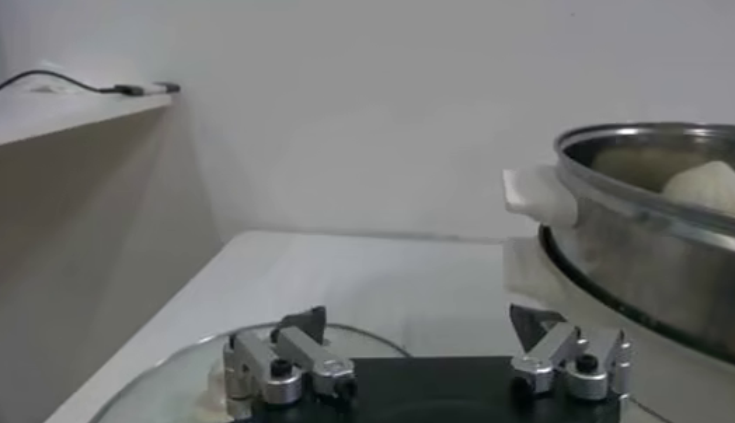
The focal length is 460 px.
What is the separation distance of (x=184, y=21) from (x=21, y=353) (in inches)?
28.34

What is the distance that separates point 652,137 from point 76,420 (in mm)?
546

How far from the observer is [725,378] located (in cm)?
21.4

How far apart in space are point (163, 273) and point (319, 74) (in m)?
0.434

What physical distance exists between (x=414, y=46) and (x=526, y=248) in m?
0.365

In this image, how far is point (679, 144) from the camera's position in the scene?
1.305 ft

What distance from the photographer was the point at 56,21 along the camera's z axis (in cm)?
68.4

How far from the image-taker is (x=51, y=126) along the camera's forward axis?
0.490 meters

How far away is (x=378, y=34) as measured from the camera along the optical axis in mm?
614

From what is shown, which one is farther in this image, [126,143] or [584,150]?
[126,143]

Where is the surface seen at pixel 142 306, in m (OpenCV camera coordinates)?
(-0.392, 0.165, 0.829)

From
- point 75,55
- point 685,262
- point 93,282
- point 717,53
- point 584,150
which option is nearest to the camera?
point 685,262

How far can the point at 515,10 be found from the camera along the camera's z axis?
57.4 cm

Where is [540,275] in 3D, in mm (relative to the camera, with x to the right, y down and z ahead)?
(121, 45, 316)

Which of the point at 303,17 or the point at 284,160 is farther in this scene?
the point at 284,160

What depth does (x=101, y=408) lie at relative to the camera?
0.389 m

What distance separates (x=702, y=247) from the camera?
20.6cm

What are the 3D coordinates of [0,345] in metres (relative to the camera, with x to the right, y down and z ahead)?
(-0.696, 0.254, 0.916)

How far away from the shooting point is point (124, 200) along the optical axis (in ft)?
2.502

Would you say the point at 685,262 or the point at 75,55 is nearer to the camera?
the point at 685,262

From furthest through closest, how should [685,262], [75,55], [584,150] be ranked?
1. [75,55]
2. [584,150]
3. [685,262]

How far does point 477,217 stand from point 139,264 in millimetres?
567

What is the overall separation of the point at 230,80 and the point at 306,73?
11.3 centimetres
